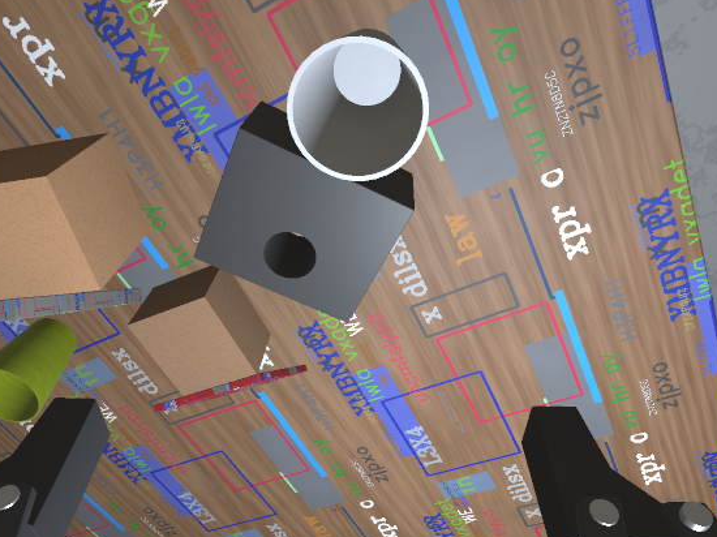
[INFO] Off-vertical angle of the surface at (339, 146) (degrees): 6°
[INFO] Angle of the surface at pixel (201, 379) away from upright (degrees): 90°
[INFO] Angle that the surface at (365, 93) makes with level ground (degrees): 0°
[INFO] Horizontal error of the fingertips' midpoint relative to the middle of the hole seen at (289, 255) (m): 0.113 m
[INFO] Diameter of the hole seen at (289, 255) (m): 0.038 m
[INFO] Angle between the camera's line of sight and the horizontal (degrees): 59°
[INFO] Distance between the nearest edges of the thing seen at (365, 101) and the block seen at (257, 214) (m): 0.019 m
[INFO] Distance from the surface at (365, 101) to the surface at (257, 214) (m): 0.111 m
